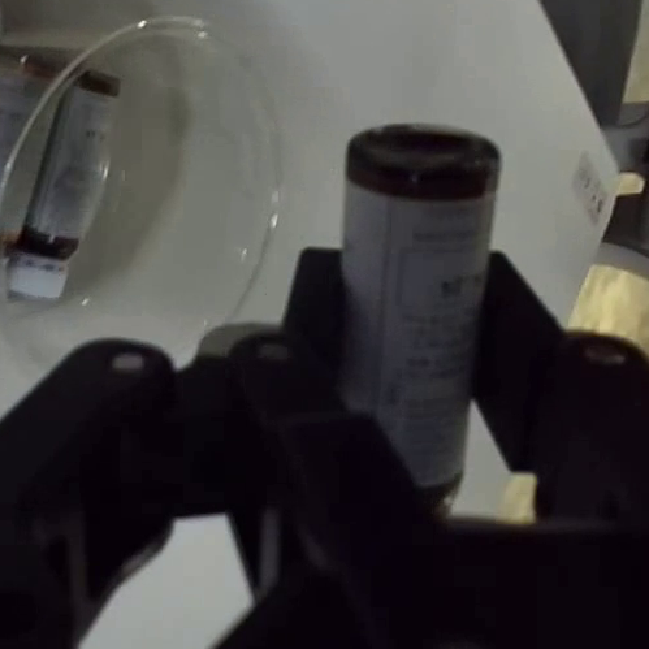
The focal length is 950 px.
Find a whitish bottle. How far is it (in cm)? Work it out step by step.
Position in the image: (420, 293)
Opposite edges: (345, 303), (478, 319)
Span in the image = sqrt((478 - 345)**2 + (319 - 303)**2) = 134 px
Actual span ~ 2.0 cm
Depth = focal length * actual span / span in the image = 950 * 2.0 / 134 = 14.2 cm
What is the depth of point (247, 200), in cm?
42.9
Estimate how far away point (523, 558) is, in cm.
9.1
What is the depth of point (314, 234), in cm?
47.9
